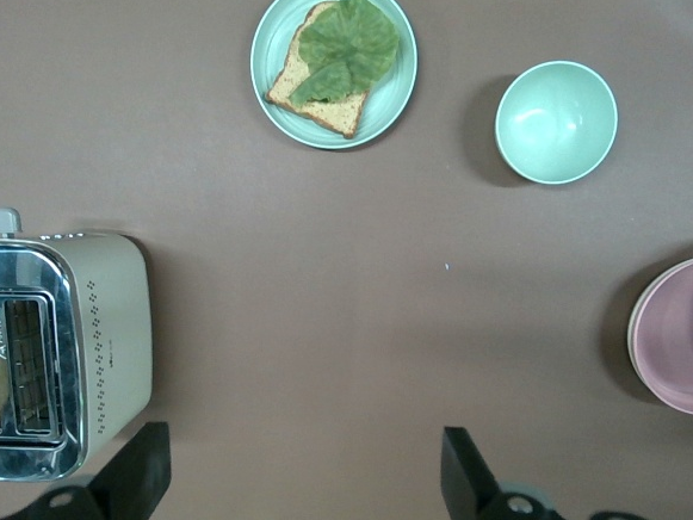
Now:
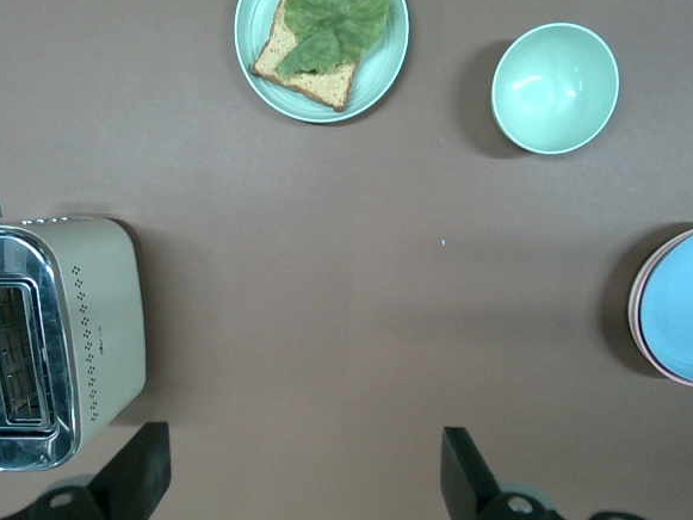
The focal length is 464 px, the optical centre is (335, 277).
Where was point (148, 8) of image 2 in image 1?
[169, 37]
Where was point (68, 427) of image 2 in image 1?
[76, 439]
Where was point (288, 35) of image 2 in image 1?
[301, 65]
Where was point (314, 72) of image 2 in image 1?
[325, 100]
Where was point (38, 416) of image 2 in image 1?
[47, 427]
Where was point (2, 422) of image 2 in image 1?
[12, 432]
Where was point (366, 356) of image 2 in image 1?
[369, 376]
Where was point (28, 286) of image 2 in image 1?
[44, 299]
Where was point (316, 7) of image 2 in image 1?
[329, 40]
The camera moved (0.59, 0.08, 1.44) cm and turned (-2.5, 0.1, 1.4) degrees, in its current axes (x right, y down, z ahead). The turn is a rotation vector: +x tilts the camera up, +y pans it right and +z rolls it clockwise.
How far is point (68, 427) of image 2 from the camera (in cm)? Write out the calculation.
Same point in image 1: (76, 439)
Lens distortion: small
Corrected for the turn = (76, 439) rotated by (2.5, -0.1, -1.4) degrees = (82, 423)
Parallax in x = 82 - 68 = 14 px
Pixels from centre = 82 - 335 = -253 px
Depth = (focal length × move right - pixels from centre × move ahead) / parallax = (464 × 0.59 - (-253) × 1.44) / 14 = (273.76 - (-364.32)) / 14 = 638.08 / 14 = 45.6 cm
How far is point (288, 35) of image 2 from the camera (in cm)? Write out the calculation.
Same point in image 1: (301, 65)
Lens distortion: small
Corrected for the turn = (301, 65) rotated by (2.5, -0.1, -1.4) degrees = (294, 41)
Parallax in x = 294 - 288 = 6 px, too small to triangulate
Depth by eye ≈ 51.8 cm
